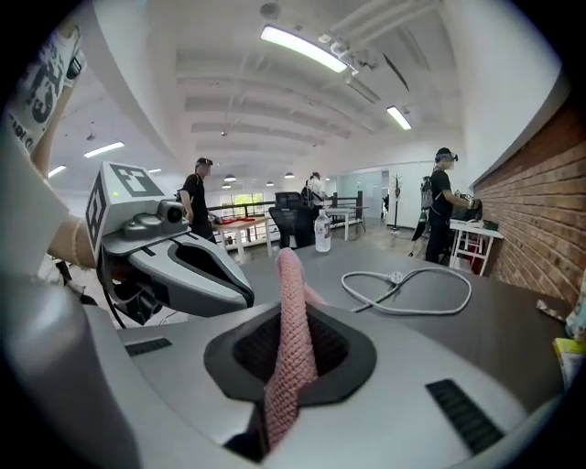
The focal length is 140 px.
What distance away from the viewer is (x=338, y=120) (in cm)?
372.9

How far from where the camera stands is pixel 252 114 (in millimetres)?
2849

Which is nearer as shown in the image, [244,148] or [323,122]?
[323,122]

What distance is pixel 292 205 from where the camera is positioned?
4.867 ft

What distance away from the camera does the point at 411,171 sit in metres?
3.453

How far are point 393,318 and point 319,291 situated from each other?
0.206 meters

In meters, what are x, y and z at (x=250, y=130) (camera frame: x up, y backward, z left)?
(3.256, -3.686, 1.447)

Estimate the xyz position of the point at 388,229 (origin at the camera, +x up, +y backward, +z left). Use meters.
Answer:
(0.079, -4.351, -3.350)

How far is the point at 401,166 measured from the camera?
3.723 metres

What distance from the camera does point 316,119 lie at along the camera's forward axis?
146.25 inches

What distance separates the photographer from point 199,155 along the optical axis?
4.110 metres

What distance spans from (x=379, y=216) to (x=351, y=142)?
3.448m

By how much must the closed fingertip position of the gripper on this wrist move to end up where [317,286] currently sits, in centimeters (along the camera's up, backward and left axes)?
(-11.7, -29.8, -7.5)

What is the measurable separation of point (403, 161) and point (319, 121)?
10.324ft

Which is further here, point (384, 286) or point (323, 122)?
point (323, 122)

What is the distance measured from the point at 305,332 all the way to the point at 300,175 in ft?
20.858

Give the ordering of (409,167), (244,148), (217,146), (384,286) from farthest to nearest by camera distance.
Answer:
(244,148), (217,146), (409,167), (384,286)

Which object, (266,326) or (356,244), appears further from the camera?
(356,244)

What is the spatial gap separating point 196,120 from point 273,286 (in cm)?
461.7

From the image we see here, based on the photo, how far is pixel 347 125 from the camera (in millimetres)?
4056

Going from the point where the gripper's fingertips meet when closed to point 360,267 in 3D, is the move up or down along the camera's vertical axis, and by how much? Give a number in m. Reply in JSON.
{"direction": "down", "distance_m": 0.085}

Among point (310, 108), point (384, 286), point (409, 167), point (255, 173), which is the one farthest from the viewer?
point (255, 173)

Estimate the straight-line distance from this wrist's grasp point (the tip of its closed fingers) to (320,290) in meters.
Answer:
0.311

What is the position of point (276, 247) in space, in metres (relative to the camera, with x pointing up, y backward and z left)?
(-0.389, -3.252, 0.467)

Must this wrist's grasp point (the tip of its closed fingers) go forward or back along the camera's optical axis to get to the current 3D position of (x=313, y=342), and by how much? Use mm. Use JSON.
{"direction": "back", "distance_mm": 35}

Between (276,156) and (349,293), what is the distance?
6294 millimetres

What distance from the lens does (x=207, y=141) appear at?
3.612 m
